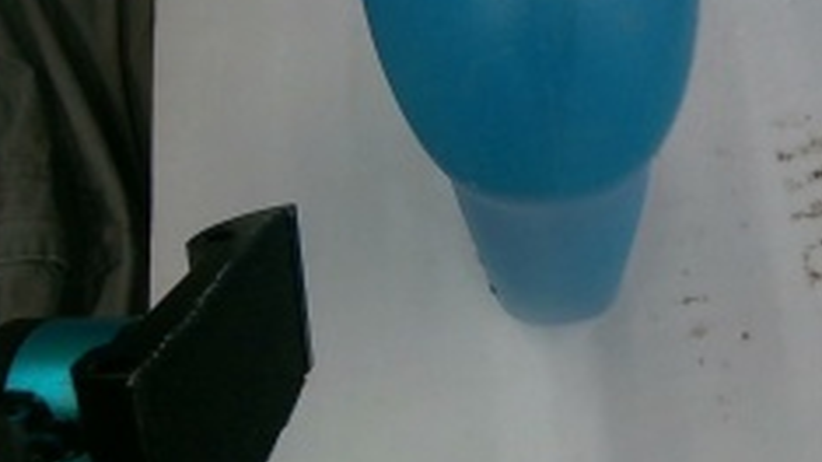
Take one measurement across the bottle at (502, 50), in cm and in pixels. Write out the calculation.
Real span ≈ 4.6 cm
Edge pixels: (379, 50), (690, 50)
Apparent span = 690 − 379 = 311 px
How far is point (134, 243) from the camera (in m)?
0.324
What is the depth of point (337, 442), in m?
0.246
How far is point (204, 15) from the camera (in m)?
0.299
